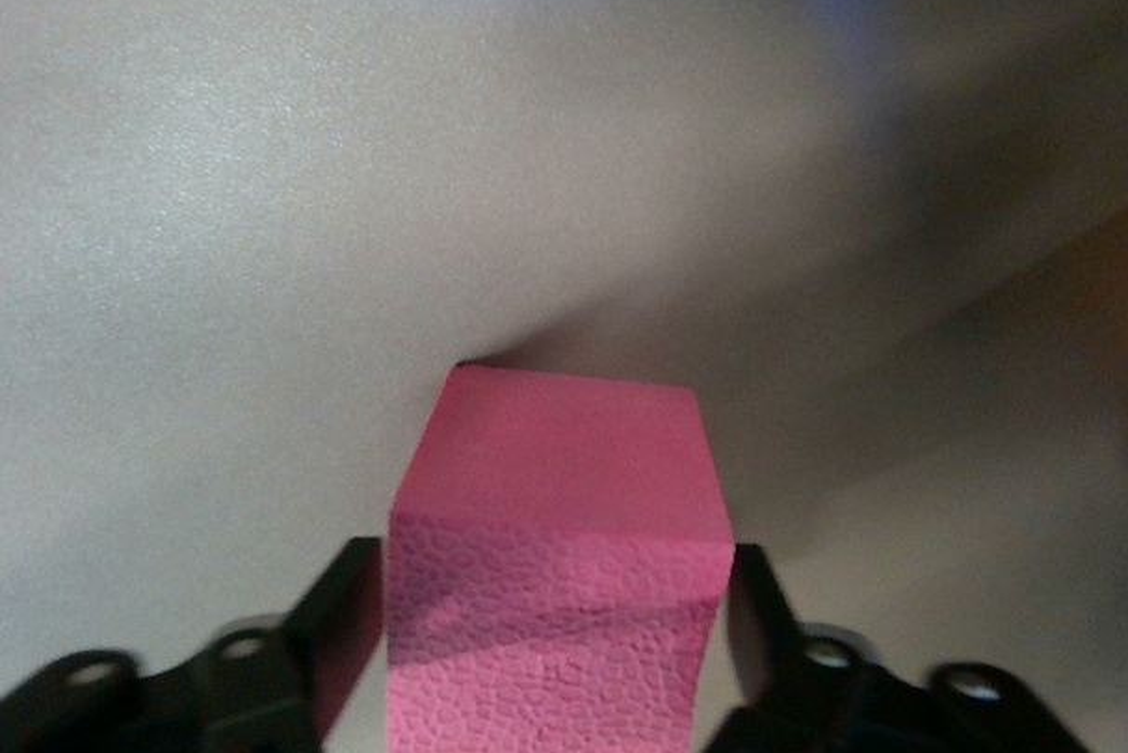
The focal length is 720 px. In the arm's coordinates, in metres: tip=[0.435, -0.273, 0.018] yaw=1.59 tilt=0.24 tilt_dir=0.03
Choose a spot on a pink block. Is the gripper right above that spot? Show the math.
Pink block: pixel (564, 543)
Spot straight below the gripper: (555, 590)
Offset right in the picture ≈ 0.005 m
Offset up in the picture ≈ 0.037 m
Picture right, in the arm's axes = (cos(yaw), sin(yaw)) = (cos(1.59), sin(1.59)) = (-0.019, 1.000)
Picture up, in the arm's axes = (-sin(yaw), cos(yaw)) = (-1.000, -0.019)
Move = offset right * picture right + offset up * picture up = 0.005 * (-0.019, 1.000) + 0.037 * (-1.000, -0.019) = (-0.037, 0.004) m
Target = tip + move = (0.435, -0.273) + (-0.037, 0.004) = (0.398, -0.269) m
Length of the move = sqrt((-0.037)^2 + 0.004^2) = 0.037 m
Lined up (within 0.02 m)? 0.037 >= 0.02, so no
